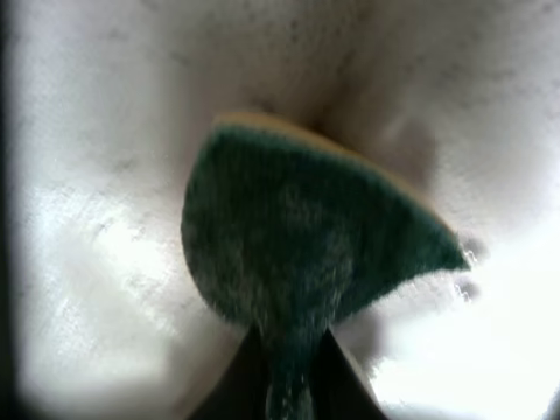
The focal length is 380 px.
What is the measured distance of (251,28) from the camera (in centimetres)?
8.9

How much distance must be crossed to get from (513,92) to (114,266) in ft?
0.39

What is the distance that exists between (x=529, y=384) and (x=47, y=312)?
16.0 centimetres

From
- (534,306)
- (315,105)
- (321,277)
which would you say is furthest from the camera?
(534,306)

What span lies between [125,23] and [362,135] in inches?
2.49

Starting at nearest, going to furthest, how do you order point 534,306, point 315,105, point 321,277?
point 321,277 < point 315,105 < point 534,306

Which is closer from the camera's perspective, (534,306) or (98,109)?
(98,109)

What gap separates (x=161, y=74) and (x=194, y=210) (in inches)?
1.42

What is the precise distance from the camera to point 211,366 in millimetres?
123

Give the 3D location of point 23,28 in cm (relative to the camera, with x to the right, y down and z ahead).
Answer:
(-5.9, -4.2, 8.8)

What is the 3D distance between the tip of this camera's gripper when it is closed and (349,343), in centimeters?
3.4

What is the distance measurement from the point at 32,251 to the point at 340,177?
89 mm

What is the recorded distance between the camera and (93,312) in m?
0.12

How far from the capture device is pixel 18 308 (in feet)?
0.36

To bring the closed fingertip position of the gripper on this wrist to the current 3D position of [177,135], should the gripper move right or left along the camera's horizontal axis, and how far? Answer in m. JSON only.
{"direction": "left", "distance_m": 0.027}

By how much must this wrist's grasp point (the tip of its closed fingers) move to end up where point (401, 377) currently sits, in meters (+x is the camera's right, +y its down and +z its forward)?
(0.040, 0.023, 0.031)

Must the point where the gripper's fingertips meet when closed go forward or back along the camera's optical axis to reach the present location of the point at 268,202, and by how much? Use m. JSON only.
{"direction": "back", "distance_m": 0.019}

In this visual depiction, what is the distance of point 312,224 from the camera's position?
75 millimetres

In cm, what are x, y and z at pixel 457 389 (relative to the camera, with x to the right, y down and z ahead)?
(6.2, 6.2, 12.9)

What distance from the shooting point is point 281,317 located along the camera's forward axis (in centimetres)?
7.4

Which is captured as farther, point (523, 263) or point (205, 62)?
point (523, 263)

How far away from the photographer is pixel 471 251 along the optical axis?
0.361 ft

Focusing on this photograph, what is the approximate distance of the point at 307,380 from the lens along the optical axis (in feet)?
0.24

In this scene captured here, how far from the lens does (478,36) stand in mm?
91

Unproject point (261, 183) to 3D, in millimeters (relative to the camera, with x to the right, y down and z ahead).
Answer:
(-4, -5, 77)

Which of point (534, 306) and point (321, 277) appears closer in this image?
point (321, 277)
